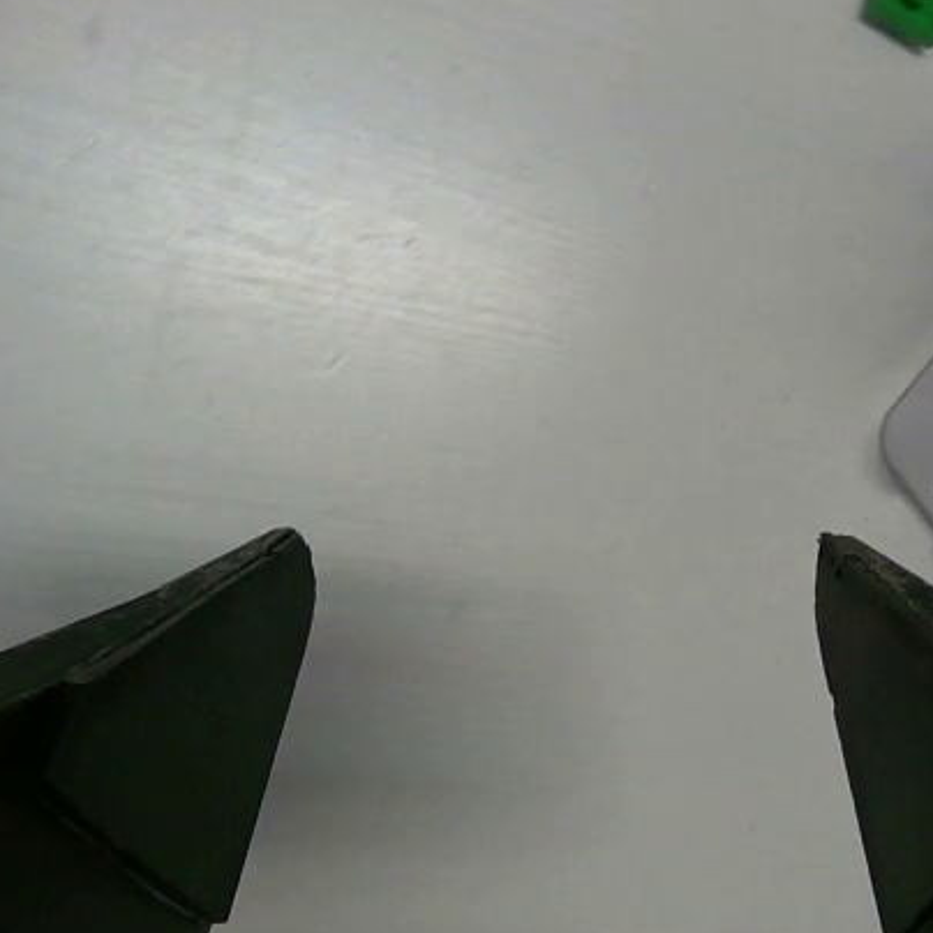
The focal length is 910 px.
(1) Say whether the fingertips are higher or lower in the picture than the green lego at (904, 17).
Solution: Lower
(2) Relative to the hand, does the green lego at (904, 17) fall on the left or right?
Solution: Right
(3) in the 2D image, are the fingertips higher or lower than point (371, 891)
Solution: Higher
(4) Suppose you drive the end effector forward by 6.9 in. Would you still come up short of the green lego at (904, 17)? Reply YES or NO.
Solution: YES
